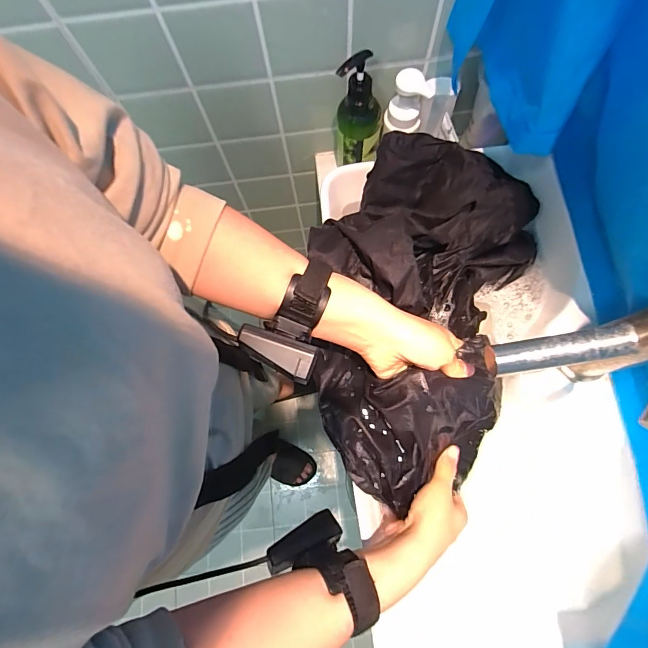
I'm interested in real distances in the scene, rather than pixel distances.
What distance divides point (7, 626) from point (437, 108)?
2.074ft

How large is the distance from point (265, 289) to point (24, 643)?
0.782ft

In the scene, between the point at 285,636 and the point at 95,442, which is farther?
the point at 285,636

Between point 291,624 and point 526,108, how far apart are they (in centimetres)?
48.2

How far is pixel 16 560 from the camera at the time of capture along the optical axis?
0.16 meters

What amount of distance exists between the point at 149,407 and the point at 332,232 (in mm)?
288

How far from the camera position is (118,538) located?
0.20m

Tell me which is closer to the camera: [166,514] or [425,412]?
[166,514]

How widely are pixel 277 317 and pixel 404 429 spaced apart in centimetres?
16.4

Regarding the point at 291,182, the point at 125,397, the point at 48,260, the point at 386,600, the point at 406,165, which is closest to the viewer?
the point at 48,260

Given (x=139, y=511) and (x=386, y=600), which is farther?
(x=386, y=600)

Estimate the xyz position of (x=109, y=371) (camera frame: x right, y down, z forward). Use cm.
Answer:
(-10.4, 2.3, 19.7)

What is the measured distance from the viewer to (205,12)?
42.9 cm

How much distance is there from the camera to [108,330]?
196mm

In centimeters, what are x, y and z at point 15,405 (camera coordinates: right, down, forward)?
(-12.7, 3.3, 16.6)

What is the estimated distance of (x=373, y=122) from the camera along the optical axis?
0.54 metres

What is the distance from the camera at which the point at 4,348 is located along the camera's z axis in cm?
16.4

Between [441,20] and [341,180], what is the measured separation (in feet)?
0.69

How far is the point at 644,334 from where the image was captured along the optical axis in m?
0.31

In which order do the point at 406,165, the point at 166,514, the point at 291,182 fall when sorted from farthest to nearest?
1. the point at 291,182
2. the point at 406,165
3. the point at 166,514

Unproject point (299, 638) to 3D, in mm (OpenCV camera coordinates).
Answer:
(-17, 219, 277)

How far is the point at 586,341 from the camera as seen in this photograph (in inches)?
12.46

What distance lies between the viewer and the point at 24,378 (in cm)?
16.9
